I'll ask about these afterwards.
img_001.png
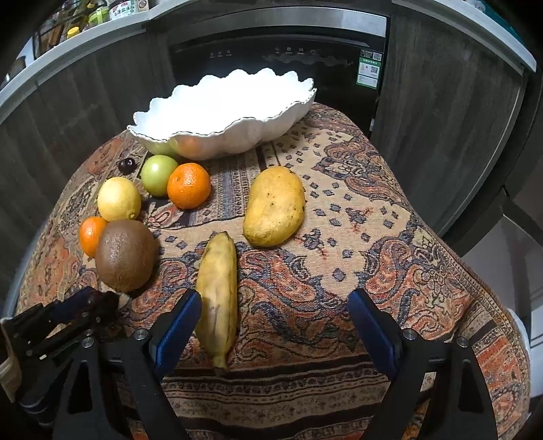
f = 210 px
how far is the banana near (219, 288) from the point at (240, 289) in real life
Just about 2.1 cm.
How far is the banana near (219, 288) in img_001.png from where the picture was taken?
Approximately 13.2 cm.
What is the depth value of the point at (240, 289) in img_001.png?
14.9 cm from the camera.
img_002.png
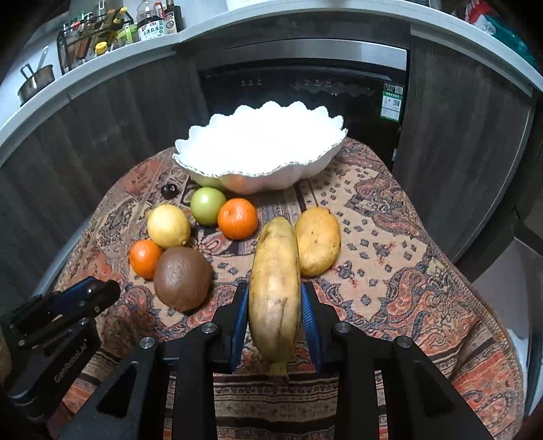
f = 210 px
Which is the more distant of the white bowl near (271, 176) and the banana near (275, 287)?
The white bowl is more distant.
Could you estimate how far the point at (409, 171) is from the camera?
Its depth is about 42.4 cm.
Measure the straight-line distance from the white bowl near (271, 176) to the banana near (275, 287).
It comes to 15.4 cm.
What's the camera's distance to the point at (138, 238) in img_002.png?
Close to 26.9 cm.
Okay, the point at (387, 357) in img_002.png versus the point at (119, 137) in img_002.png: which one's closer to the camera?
I'd say the point at (387, 357) in img_002.png.
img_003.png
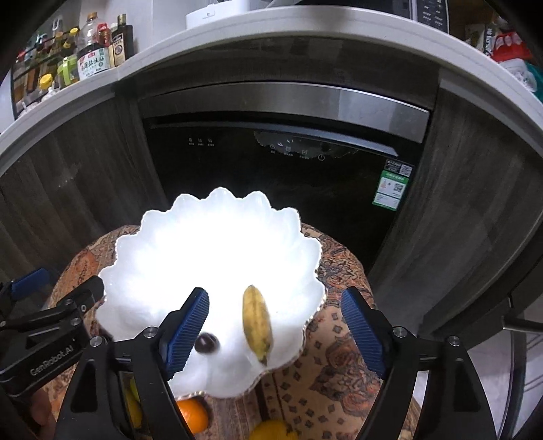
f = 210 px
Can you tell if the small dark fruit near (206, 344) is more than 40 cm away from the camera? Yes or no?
no
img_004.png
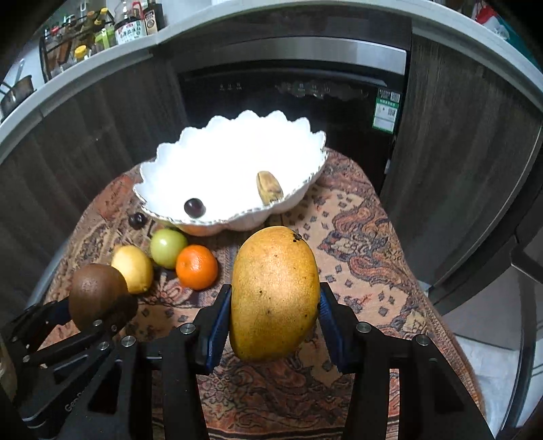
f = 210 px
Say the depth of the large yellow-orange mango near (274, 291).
The depth is 9.6 cm.
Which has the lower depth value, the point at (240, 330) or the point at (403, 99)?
That's the point at (240, 330).
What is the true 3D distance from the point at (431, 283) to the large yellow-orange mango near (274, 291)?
~73.7 cm
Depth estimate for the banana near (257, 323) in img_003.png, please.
19.6 cm.
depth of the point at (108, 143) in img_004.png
Close to 40.2 cm.
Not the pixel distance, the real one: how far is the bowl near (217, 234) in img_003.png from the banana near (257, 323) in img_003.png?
It's about 15.9 cm.
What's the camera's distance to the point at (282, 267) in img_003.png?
Somewhere near 26.5 cm.
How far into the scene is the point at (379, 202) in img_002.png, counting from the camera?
Its depth is about 26.0 cm.
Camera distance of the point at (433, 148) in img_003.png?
21.3 cm, roughly.
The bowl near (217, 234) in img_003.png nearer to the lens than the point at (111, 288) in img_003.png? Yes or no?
no
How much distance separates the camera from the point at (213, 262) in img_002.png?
It's 22.5 cm away.
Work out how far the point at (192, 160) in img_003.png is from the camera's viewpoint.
42.9 cm, roughly.
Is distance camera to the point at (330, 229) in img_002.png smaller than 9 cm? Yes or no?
no
